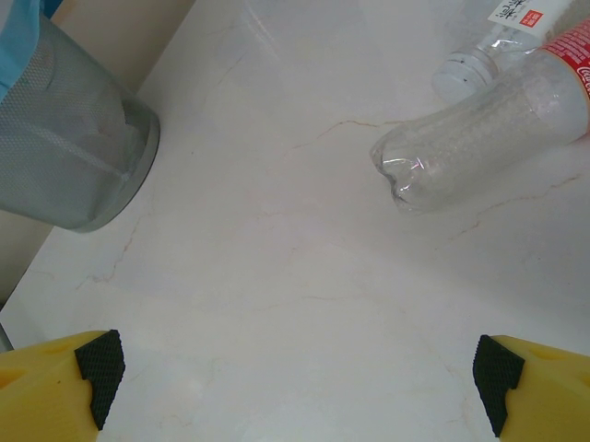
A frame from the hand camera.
Trimming the image from the bottom edge upward, which of the bottle at (435,157) or the white cap at (467,71) stays visible longer?
the white cap
If the image were displayed upside down on a monitor, which of the white cap at (467,71) or the bottle at (435,157) would a viewer see further up the screen?
the bottle
Would you agree or disagree with calling it a mistake to say the bottle at (435,157) is left of the gripper from the camera's view?
agree
